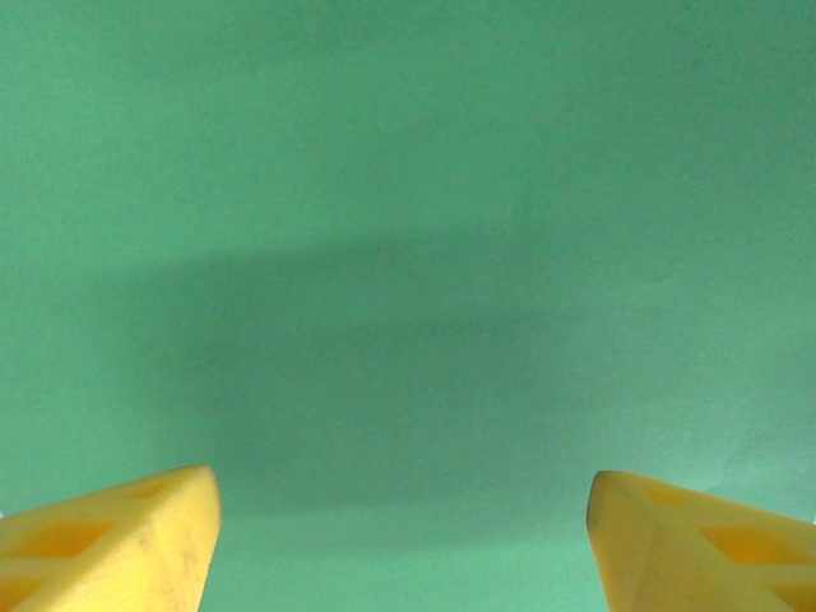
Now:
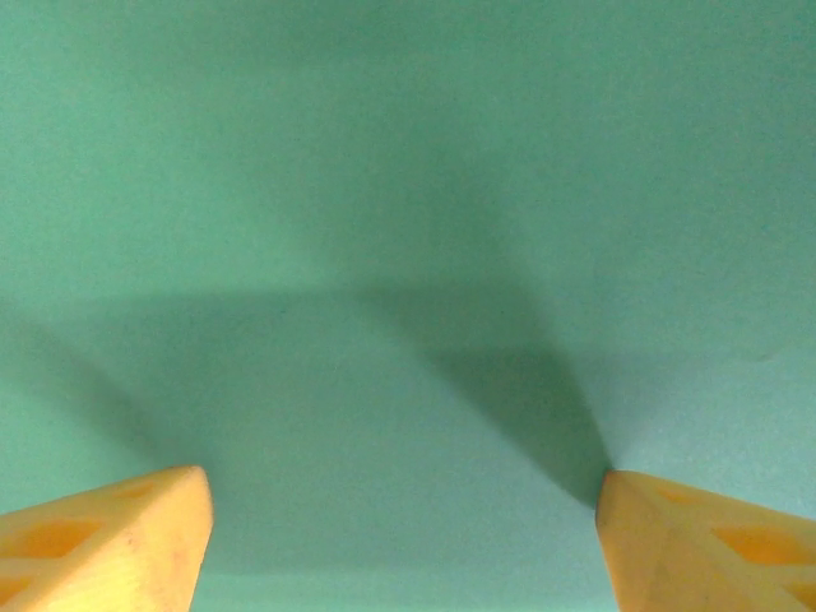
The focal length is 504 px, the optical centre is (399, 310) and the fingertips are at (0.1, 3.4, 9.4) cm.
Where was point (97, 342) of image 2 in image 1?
[116, 313]
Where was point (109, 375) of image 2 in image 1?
[128, 345]
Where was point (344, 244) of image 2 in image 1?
[326, 209]
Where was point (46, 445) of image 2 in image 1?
[75, 419]
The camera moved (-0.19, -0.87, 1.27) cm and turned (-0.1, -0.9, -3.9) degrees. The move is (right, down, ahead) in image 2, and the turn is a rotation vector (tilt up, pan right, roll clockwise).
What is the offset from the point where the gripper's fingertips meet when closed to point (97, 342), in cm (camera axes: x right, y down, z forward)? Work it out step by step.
Same point in image 1: (116, 313)
Lens distortion: small
Corrected for the turn = (116, 313) rotated by (0.1, 0.9, 3.9) degrees = (127, 293)
Disparity in y = 293 - 342 = -49 px
Pixels from centre = 293 - 310 = -17 px
Depth = (focal length * move down - pixels from centre * move ahead) / disparity = (504 * (-0.87) - (-17) * 1.27) / (-49) = (-438.48 - (-21.59)) / (-49) = -416.89 / (-49) = 8.5 cm
Right of the camera = (x - centre x) * depth / focal length = (97 - 399) * 8.5 / 504 = -5.1 cm
Down from the camera = (y - centre y) * depth / focal length = (342 - 310) * 8.5 / 504 = 0.5 cm
Offset = (right, down, depth) - fingertips = (-5.1, 0.5, 8.5) - (0.1, 3.4, 9.4) = (-5.2, -2.9, -0.9) cm
Between the fingers? no
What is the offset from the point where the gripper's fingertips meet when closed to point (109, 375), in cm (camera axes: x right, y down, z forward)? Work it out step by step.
Same point in image 1: (128, 345)
Lens distortion: small
Corrected for the turn = (128, 345) rotated by (0.1, 0.9, 3.9) degrees = (136, 326)
Disparity in y = 326 - 375 = -49 px
Pixels from centre = 326 - 310 = 16 px
Depth = (focal length * move down - pixels from centre * move ahead) / disparity = (504 * (-0.87) - 16 * 1.27) / (-49) = (-438.48 - 20.32) / (-49) = -458.8 / (-49) = 9.4 cm
Right of the camera = (x - centre x) * depth / focal length = (109 - 399) * 9.4 / 504 = -5.4 cm
Down from the camera = (y - centre y) * depth / focal length = (375 - 310) * 9.4 / 504 = 1.2 cm
Offset = (right, down, depth) - fingertips = (-5.4, 1.2, 9.4) - (0.1, 3.4, 9.4) = (-5.5, -2.2, 0.0) cm
Between the fingers? no
